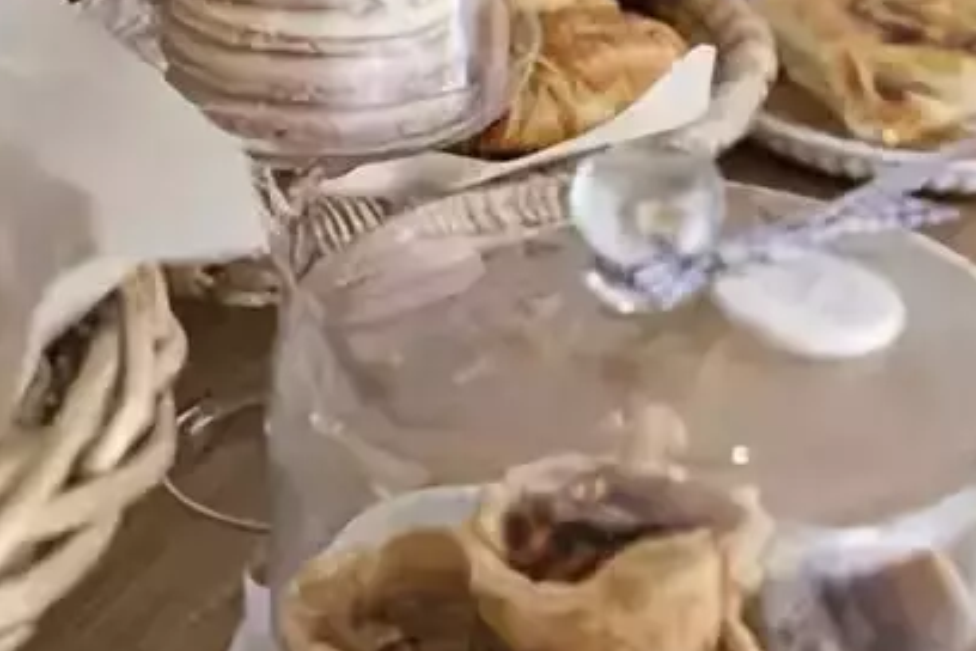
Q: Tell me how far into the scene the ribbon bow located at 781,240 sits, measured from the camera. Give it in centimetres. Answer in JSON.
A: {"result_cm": 94.2}
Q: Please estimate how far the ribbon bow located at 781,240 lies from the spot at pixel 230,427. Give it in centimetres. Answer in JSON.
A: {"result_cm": 17.6}
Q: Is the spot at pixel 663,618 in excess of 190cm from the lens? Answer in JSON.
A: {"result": false}
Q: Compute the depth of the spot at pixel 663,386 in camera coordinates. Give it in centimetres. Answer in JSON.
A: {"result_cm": 90.5}
